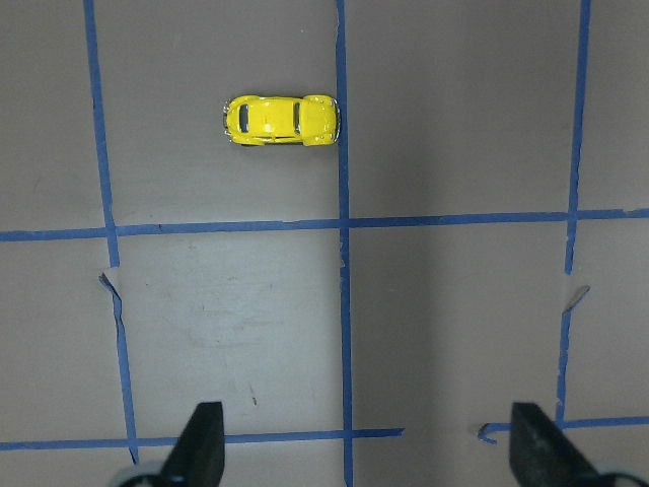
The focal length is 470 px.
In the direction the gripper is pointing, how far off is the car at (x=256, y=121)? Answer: approx. 30.7 cm
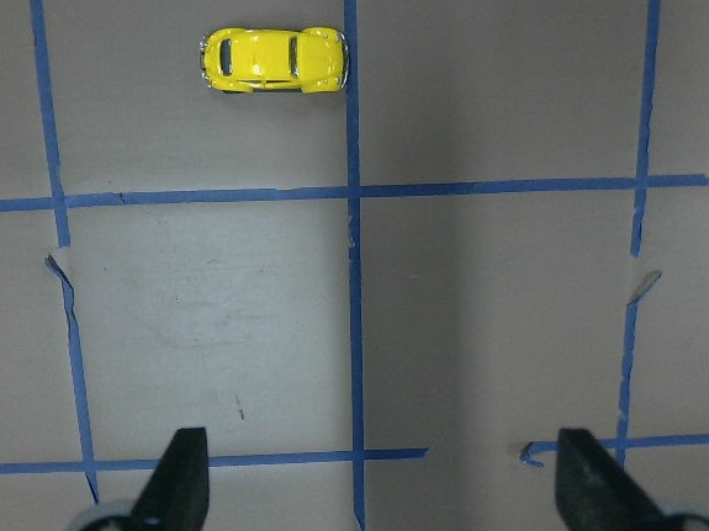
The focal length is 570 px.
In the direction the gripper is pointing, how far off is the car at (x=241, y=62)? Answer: approx. 28.7 cm
